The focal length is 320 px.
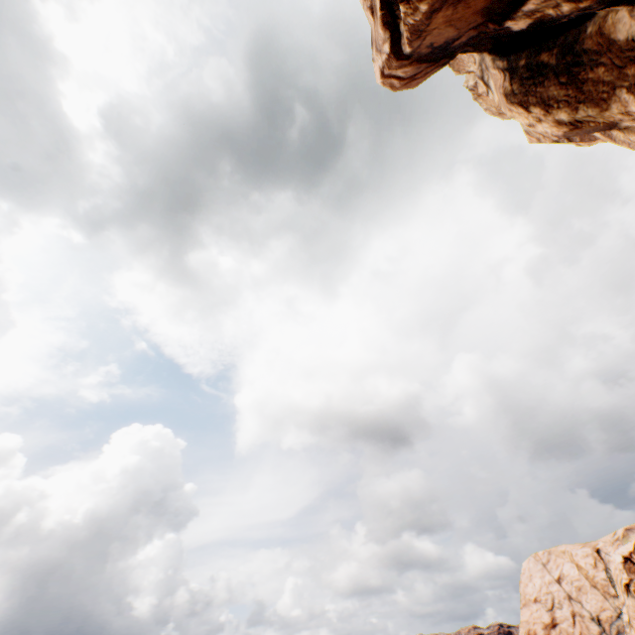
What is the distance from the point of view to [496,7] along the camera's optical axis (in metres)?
5.16

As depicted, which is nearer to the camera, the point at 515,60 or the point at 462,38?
the point at 462,38

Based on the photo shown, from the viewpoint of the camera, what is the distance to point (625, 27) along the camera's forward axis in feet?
15.5

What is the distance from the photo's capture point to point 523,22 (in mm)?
5156

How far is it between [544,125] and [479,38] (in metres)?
2.11

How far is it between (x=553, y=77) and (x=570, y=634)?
10542 cm

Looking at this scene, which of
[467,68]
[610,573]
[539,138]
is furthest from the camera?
[610,573]

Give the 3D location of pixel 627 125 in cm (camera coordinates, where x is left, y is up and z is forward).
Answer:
(-522, 323, 535)

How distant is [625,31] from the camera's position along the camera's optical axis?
15.6 feet

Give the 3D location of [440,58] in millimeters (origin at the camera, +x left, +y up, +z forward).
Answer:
(-2548, 5395, 6602)

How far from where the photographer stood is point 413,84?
7742 millimetres

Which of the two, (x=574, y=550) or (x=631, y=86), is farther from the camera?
(x=574, y=550)

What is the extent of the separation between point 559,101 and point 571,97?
230 millimetres

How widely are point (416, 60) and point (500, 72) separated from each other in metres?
2.00

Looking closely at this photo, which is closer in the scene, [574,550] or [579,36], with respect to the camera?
[579,36]

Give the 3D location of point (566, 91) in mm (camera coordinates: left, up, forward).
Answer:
(-4477, 4066, 5719)

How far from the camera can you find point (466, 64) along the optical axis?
1389cm

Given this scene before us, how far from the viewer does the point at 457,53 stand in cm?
675

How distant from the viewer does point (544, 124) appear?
635 cm

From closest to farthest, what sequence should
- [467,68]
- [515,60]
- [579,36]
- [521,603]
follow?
[579,36], [515,60], [467,68], [521,603]

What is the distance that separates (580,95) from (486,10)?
2.19 meters

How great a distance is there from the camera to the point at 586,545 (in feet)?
236

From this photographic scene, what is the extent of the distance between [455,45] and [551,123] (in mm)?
2430
